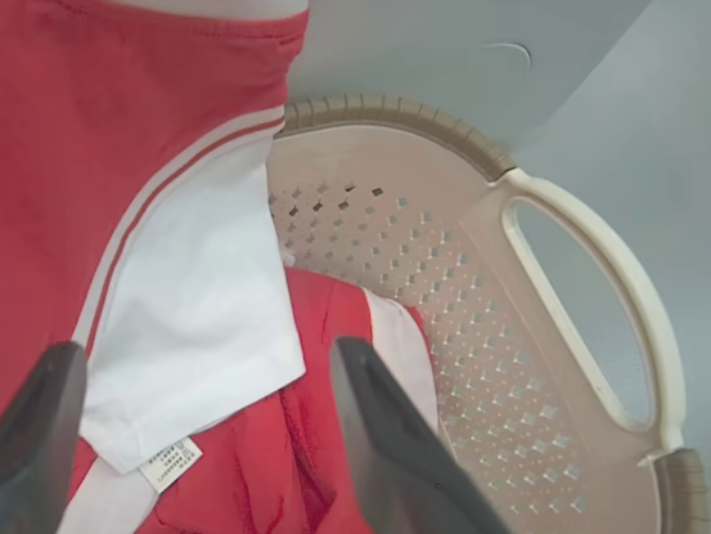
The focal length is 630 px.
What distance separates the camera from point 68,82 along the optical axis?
0.123 metres

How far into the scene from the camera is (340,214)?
251 millimetres

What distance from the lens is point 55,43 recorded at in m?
0.117

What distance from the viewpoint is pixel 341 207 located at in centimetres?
24.9
